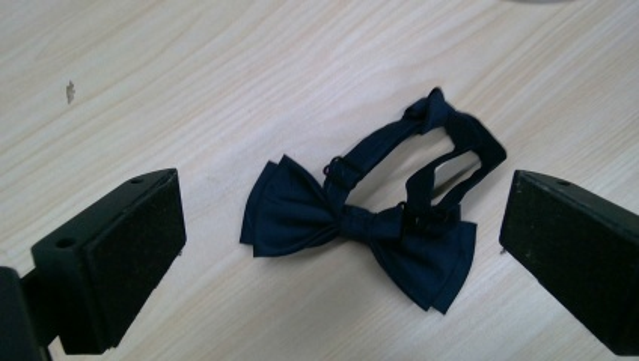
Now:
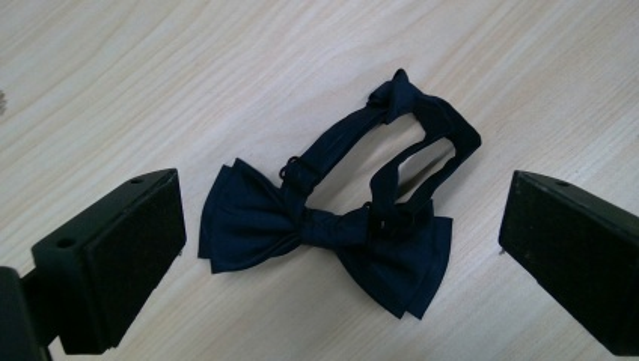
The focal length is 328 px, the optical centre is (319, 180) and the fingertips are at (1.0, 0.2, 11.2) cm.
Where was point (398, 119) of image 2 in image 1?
[431, 132]
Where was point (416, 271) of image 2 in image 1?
[443, 268]
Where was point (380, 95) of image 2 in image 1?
[417, 109]
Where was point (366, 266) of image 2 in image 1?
[396, 262]
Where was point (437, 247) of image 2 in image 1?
[463, 248]
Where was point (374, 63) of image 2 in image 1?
[410, 82]
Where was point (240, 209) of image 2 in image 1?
[284, 201]
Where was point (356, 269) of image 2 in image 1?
[387, 263]
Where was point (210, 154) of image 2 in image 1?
[256, 150]
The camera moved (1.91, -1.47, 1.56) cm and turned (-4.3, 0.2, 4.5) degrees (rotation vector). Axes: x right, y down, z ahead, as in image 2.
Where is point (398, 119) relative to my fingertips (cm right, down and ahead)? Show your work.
Same point in image 1: (431, 132)
Lens distortion: small
Without the rotation = (431, 132) rotated by (4.3, -0.2, -4.5) degrees = (426, 98)
Shift in x = 426 - 398 = 28 px
Pixels from centre = 426 - 319 = 107 px
Depth = (focal length * move right - pixels from centre * move ahead) / shift = (328 * 1.91 - 107 * 1.56) / 28 = (626.48 - 166.92) / 28 = 459.56 / 28 = 16.4 cm
Right of the camera = (x - centre x) * depth / focal length = (398 - 319) * 16.4 / 328 = 3.9 cm
Down from the camera = (y - centre y) * depth / focal length = (119 - 180) * 16.4 / 328 = -3.0 cm
Offset = (right, down, depth) - fingertips = (3.9, -3.0, 16.4) - (1.0, 0.2, 11.2) = (2.9, -3.2, 5.2) cm
Would closing now pinch that exact spot? no
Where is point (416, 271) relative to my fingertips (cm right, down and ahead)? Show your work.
Same point in image 1: (443, 268)
Lens distortion: small
Without the rotation = (443, 268) rotated by (4.3, -0.2, -4.5) degrees = (445, 232)
Shift in y = 232 - 271 = -39 px
Pixels from centre = 232 - 180 = 52 px
Depth = (focal length * move down - pixels from centre * move ahead) / shift = (328 * (-1.47) - 52 * 1.56) / (-39) = (-482.16 - 81.12) / (-39) = -563.28 / (-39) = 14.4 cm
Right of the camera = (x - centre x) * depth / focal length = (416 - 319) * 14.4 / 328 = 4.3 cm
Down from the camera = (y - centre y) * depth / focal length = (271 - 180) * 14.4 / 328 = 4.0 cm
Offset = (right, down, depth) - fingertips = (4.3, 4.0, 14.4) - (1.0, 0.2, 11.2) = (3.3, 3.8, 3.2) cm
Would closing now pinch that exact spot? no
